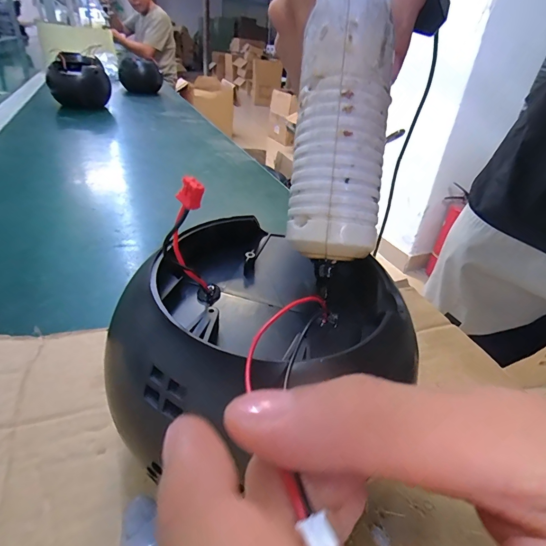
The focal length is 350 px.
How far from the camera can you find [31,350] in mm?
213

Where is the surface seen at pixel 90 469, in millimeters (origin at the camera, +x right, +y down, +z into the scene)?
(-81, 87, 165)

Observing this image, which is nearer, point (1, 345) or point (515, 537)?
point (515, 537)

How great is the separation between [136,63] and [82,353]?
1.089m

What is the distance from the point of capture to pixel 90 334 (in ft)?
0.757

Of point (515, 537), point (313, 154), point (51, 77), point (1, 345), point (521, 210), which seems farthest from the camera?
point (51, 77)

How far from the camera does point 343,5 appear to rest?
0.424 feet

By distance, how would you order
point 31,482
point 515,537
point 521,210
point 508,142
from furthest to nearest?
point 508,142 → point 521,210 → point 31,482 → point 515,537

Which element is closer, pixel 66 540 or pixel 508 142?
pixel 66 540

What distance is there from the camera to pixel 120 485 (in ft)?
0.524

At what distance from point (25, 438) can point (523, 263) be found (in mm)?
445

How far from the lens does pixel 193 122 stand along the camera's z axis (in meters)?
0.827

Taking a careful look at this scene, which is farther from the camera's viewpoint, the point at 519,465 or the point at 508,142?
the point at 508,142

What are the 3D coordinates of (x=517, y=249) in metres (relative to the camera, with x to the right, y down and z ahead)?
(0.260, -0.026, 0.363)

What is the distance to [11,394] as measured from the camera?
188mm

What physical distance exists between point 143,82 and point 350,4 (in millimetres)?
1140

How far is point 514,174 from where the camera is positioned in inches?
14.13

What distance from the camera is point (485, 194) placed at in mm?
382

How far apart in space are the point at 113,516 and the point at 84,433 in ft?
0.141

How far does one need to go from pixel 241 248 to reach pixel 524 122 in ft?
1.258

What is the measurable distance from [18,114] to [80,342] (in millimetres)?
716

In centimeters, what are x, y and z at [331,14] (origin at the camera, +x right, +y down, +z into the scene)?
(2.3, -9.9, 13.1)

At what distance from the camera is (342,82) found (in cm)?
13.1
